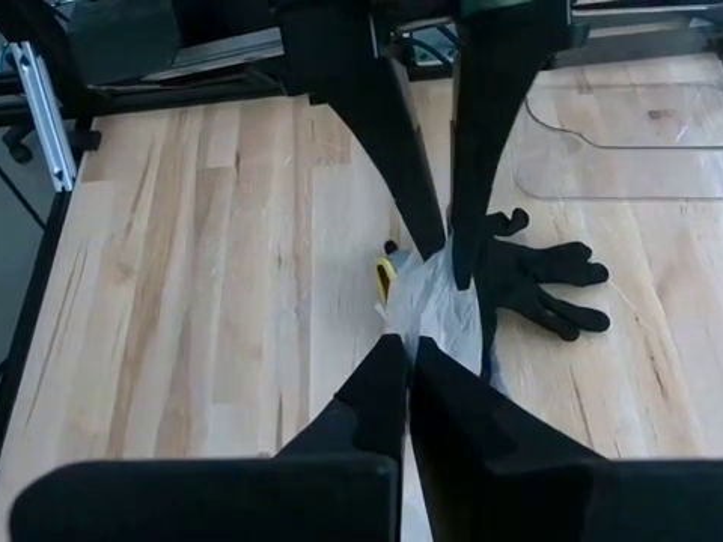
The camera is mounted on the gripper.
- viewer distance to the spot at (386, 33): 0.122 meters
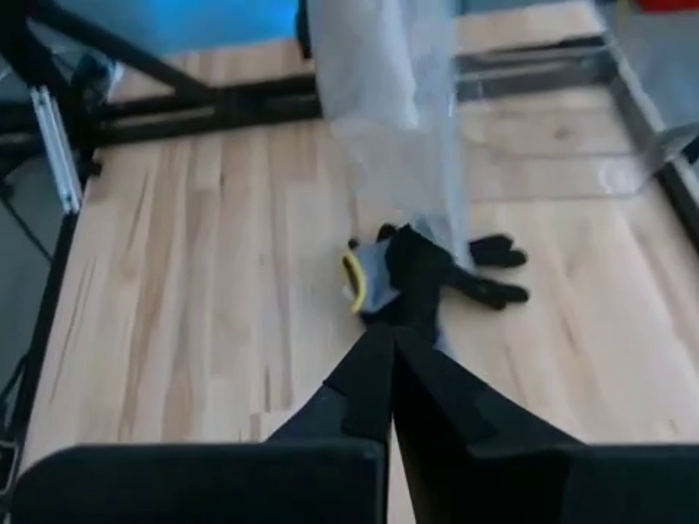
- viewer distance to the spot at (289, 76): 0.685 meters
